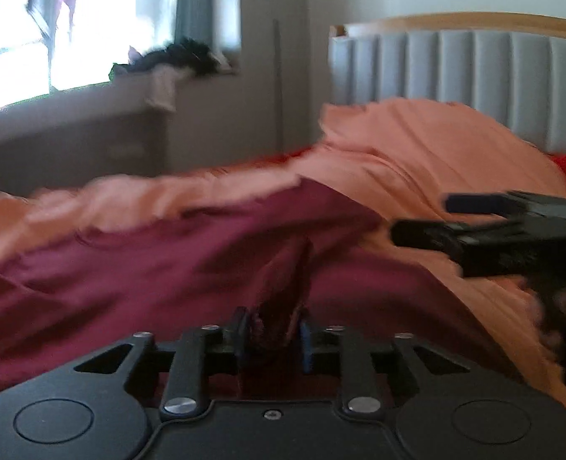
Input: Please report the distance between the lens and the point at <254, 142>.
Output: 6.4 feet.
Input: In this photo, does the point at <483, 25> lie less than 1 foot from the point the shot was taken from?
Output: No.
Input: What distance separates the point at <170, 157> from the camera?
Output: 5.5 feet.
Input: Tell me if the point at <145, 79> is beyond 3 feet from the camera.
Output: Yes.
Input: depth from camera for the point at <25, 205>
Output: 1.6 feet.
Input: Which one is closer to the lens, the point at <93, 101> or the point at <319, 353>, in this image?
Output: The point at <319, 353>.
